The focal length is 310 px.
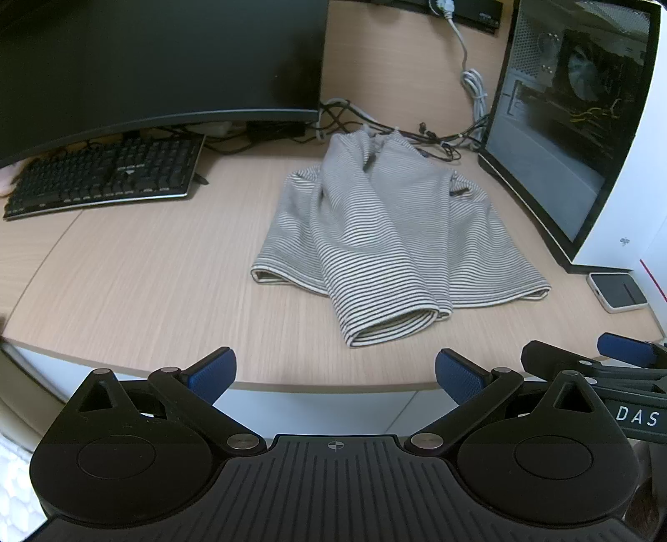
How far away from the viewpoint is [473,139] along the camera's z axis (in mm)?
592

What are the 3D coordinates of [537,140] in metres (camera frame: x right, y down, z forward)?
(0.333, -0.216, 0.396)

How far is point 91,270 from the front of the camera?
0.919ft

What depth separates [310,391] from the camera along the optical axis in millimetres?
223

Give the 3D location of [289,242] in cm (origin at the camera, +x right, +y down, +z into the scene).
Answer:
(-4.6, -3.1, 30.9)

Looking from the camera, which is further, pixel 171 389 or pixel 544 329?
pixel 544 329

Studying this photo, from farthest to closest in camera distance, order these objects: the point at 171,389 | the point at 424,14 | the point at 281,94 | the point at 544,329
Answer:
1. the point at 424,14
2. the point at 281,94
3. the point at 544,329
4. the point at 171,389

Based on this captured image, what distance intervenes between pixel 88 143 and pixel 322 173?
0.468 meters

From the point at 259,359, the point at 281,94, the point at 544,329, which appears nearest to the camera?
the point at 259,359

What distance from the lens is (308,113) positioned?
39.3 centimetres

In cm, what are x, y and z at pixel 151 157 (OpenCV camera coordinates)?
(-28.0, -17.5, 38.9)

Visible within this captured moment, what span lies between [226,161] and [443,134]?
470 mm

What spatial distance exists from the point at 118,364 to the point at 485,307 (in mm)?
355

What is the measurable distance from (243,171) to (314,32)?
0.239 meters

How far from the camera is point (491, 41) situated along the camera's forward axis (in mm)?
456

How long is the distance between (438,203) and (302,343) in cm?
25.7

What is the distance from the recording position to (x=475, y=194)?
16.27 inches

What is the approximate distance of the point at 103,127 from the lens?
35.5 centimetres

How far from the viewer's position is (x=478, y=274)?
1.021 feet

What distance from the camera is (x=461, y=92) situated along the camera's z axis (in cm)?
55.4

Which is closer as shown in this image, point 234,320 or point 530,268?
point 234,320

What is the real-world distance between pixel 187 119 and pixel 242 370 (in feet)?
1.201
